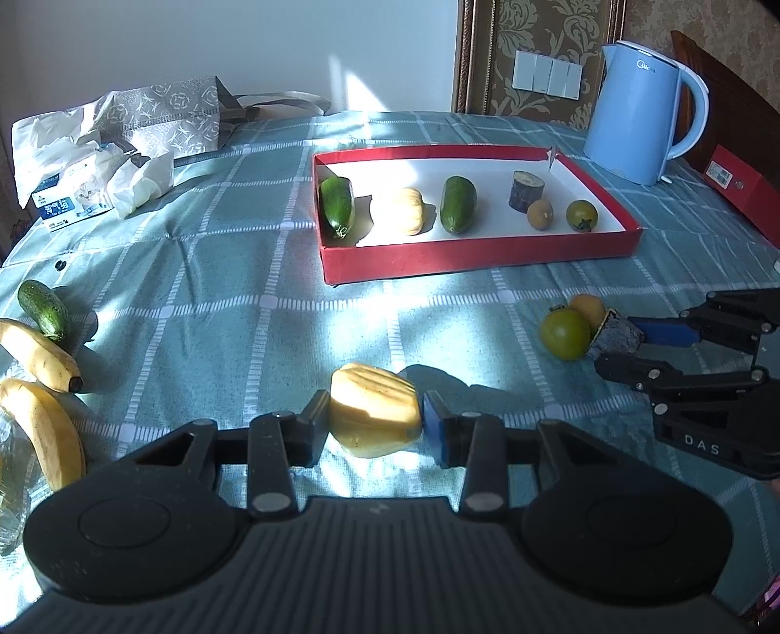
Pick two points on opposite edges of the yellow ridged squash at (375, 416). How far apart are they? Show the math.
Real size: about 3.8 cm
Edges: (375, 367), (375, 457)
Size in the image = 457 - 367 = 90 px
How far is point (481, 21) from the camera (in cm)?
52.3
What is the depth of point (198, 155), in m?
0.466
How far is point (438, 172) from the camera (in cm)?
40.3
